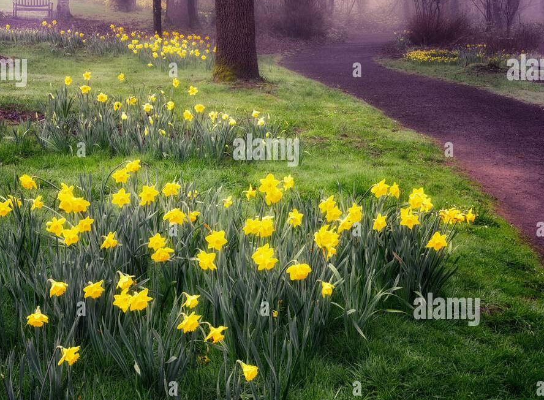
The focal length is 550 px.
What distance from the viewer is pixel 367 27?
114 feet

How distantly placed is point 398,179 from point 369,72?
385 inches

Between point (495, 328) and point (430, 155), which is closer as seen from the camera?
point (495, 328)

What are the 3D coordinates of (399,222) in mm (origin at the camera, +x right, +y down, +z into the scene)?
(774, 137, 3357)

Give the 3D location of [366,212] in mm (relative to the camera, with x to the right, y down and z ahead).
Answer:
(598, 81, 3497)

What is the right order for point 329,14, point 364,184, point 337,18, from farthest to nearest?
1. point 337,18
2. point 329,14
3. point 364,184

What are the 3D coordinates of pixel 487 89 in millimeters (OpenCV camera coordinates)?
(4682, -2407, 11852)

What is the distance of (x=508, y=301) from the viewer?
3.34 meters

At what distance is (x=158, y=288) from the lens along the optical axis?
2.98m

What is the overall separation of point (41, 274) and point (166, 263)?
0.63m

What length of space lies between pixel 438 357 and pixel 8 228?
2445 millimetres

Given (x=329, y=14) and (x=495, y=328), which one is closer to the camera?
(x=495, y=328)

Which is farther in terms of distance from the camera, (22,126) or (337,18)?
(337,18)

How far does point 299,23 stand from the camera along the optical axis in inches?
871

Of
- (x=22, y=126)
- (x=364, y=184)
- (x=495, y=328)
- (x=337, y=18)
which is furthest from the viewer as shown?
(x=337, y=18)

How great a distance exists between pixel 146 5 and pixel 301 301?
119 feet

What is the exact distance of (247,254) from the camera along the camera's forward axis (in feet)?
9.57

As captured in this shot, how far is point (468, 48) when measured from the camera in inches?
687

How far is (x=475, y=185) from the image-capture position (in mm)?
5436

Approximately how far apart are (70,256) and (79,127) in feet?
10.8

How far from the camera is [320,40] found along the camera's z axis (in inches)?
902

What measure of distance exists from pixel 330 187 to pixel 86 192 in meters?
2.11

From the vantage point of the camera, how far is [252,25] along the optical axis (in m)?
10.2
